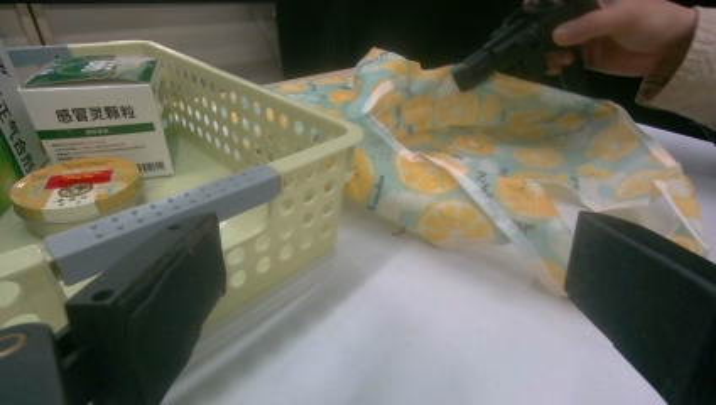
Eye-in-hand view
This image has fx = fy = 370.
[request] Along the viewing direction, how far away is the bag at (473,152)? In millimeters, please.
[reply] 350 mm
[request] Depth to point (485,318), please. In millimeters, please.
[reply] 205 mm
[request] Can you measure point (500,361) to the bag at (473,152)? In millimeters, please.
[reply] 214 mm
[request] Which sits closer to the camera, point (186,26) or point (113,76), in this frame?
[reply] point (113,76)
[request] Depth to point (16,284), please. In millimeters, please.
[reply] 102 mm
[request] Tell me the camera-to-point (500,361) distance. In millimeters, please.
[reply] 183 mm
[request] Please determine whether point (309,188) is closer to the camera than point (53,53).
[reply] yes
